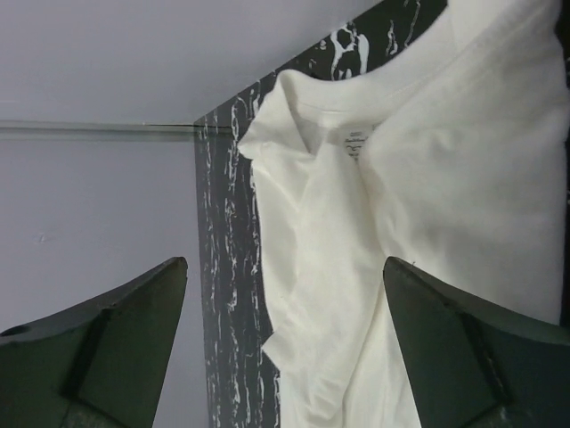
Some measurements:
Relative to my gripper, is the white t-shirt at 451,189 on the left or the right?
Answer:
Right
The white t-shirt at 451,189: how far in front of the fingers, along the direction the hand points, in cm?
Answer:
Roughly 2.0 cm
